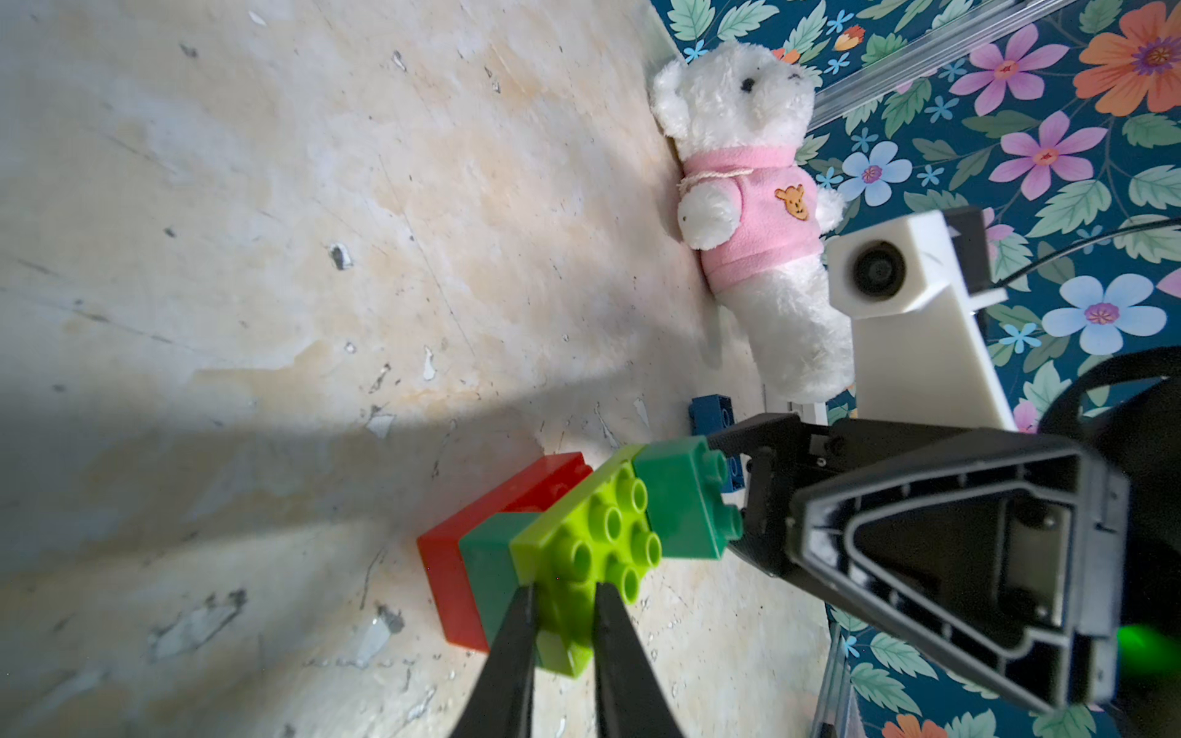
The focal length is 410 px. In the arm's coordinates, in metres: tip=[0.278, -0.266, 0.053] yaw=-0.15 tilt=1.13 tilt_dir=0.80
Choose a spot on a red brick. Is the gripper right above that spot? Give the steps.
Red brick: at (448, 557)
Going straight down, the gripper lands at: (570, 604)
Offset right in the image ≈ -0.014 m
Offset up in the image ≈ 0.010 m
Image right, in the arm's axes = (cos(yaw), sin(yaw)) = (cos(-0.15), sin(-0.15)) = (0.989, -0.149)
Image up, in the arm's axes = (-sin(yaw), cos(yaw)) = (0.149, 0.989)
Move = offset right × image right + offset up × image up = -0.014 × (0.989, -0.149) + 0.010 × (0.149, 0.989) = (-0.012, 0.012) m
New position = tip + move = (0.278, -0.266) + (-0.012, 0.012) = (0.266, -0.254) m
Distance to move = √((-0.012)² + 0.012²) = 0.017 m
Lined up (within 0.02 m)? 0.017 < 0.02, so yes
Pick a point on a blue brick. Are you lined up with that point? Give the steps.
Blue brick: at (710, 413)
Going straight down, the gripper lands at: (570, 604)
Offset right in the image ≈ 0.184 m
Offset up in the image ≈ 0.086 m
Image right, in the arm's axes = (cos(yaw), sin(yaw)) = (cos(-0.15), sin(-0.15)) = (0.989, -0.149)
Image up, in the arm's axes = (-sin(yaw), cos(yaw)) = (0.149, 0.989)
Move = offset right × image right + offset up × image up = 0.184 × (0.989, -0.149) + 0.086 × (0.149, 0.989) = (0.195, 0.058) m
New position = tip + move = (0.278, -0.266) + (0.195, 0.058) = (0.473, -0.208) m
Distance to move = √(0.195² + 0.058²) = 0.203 m
Lined up (within 0.02 m)? 0.203 ≥ 0.02, so no
